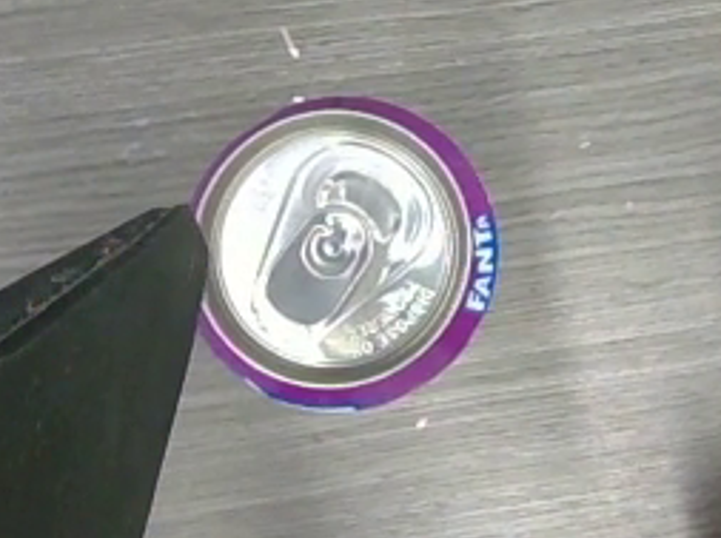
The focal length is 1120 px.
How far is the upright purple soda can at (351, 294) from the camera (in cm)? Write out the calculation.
Real size: about 6.1 cm
Edge pixels: (335, 97), (361, 409)
Apparent size = sqrt((361 - 335)^2 + (409 - 97)^2) = 313 px
Distance = focal length * real size / apparent size = 1120 * 6.1 / 313 = 21.8 cm
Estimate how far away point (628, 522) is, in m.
0.320
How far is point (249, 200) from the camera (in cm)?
21.6
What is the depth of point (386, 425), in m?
0.320
